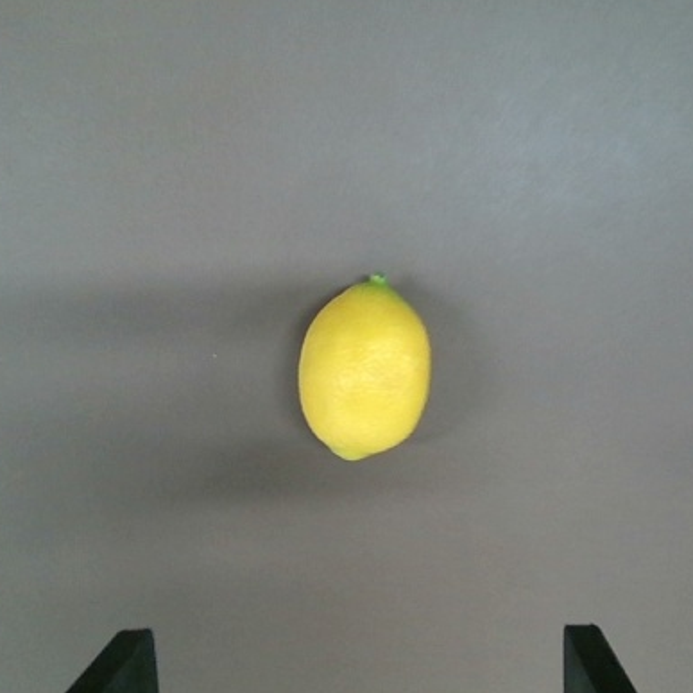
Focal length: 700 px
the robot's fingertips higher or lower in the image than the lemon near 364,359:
lower
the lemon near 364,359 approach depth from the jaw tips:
17.8 cm
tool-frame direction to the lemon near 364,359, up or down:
up
